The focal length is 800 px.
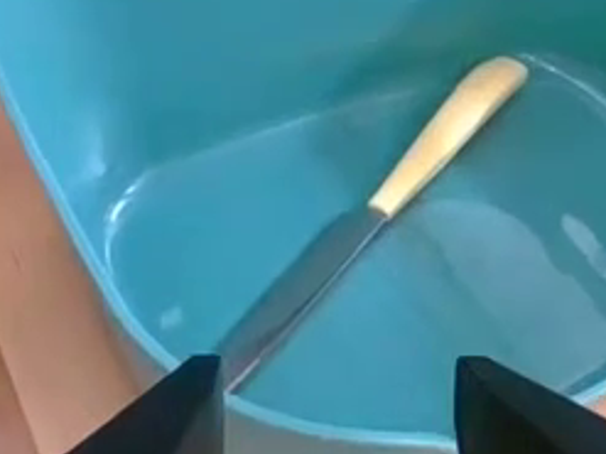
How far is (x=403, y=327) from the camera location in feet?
0.911

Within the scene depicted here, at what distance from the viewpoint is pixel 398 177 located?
30.8cm

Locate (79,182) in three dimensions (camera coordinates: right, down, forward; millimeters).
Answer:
(-76, -15, 270)

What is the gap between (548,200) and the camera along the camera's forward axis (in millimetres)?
320

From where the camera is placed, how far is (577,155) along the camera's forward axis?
13.22 inches

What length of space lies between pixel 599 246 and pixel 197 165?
0.158m

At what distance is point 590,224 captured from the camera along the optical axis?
31.4 centimetres

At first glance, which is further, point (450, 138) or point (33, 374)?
point (450, 138)

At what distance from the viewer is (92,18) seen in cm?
24.2

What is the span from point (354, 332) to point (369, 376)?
1.7 cm

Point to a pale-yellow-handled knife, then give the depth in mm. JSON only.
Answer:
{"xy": [366, 229], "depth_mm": 296}

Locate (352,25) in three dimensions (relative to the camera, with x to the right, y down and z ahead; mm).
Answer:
(19, -77, 308)

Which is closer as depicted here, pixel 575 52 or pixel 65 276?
pixel 65 276

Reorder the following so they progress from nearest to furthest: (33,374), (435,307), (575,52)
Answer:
(33,374)
(435,307)
(575,52)

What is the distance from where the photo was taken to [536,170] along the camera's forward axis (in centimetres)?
32.8

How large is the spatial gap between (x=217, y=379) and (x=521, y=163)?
25.8cm

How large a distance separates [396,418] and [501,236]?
90 mm

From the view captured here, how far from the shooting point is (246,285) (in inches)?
11.05
